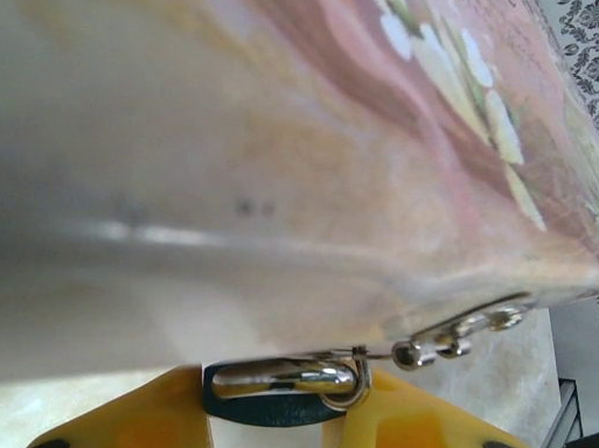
Input: Estimate the depth separation of pixel (457, 392) relative to pixel (347, 149). [metres]
Output: 0.279 metres.
Input: Which is closest to the camera between pixel (60, 404) and pixel (562, 42)?
Output: Pixel (60, 404).
Input: How far is pixel (338, 355) from me, looking through this camera? [metres]
Output: 0.072 metres.
Input: Depth reading at pixel (388, 419)? [metres]
Output: 0.072 metres.
